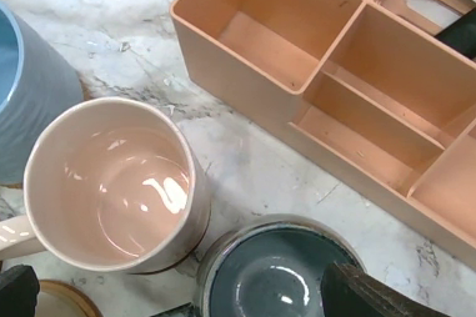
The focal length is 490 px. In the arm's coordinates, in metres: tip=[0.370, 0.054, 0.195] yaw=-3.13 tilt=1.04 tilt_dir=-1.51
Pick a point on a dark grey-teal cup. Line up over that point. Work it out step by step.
Dark grey-teal cup: pixel (280, 298)
Where the gripper would land: (200, 279)
Gap right in the picture ≈ 0.039 m
Gap up in the picture ≈ -0.009 m
Picture right, in the arm's axes = (cos(yaw), sin(yaw)) = (cos(-3.13), sin(-3.13)) = (-1.000, -0.012)
Picture up, in the arm's axes = (-sin(yaw), cos(yaw)) = (0.012, -1.000)
Move = gap right × picture right + gap up × picture up = 0.039 × (-1.000, -0.012) + (-0.009) × (0.012, -1.000) = (-0.039, 0.009) m
Target = tip + move = (0.370, 0.054) + (-0.039, 0.009) = (0.331, 0.063) m
Distance to move = √((-0.039)² + 0.009²) = 0.040 m
Lined up to begin with (within 0.02 m)? 0.040 ≥ 0.02, so no
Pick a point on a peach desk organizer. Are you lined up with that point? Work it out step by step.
Peach desk organizer: pixel (386, 74)
Where the gripper would land: (200, 279)
Gap right in the picture ≈ 0.109 m
Gap up in the picture ≈ 0.123 m
Picture right, in the arm's axes = (cos(yaw), sin(yaw)) = (cos(-3.13), sin(-3.13)) = (-1.000, -0.012)
Picture up, in the arm's axes = (-sin(yaw), cos(yaw)) = (0.012, -1.000)
Move = gap right × picture right + gap up × picture up = 0.109 × (-1.000, -0.012) + 0.123 × (0.012, -1.000) = (-0.108, -0.124) m
Target = tip + move = (0.370, 0.054) + (-0.108, -0.124) = (0.262, -0.070) m
Distance to move = √((-0.108)² + (-0.124)²) = 0.164 m
Lined up (within 0.02 m)? 0.164 ≥ 0.02, so no
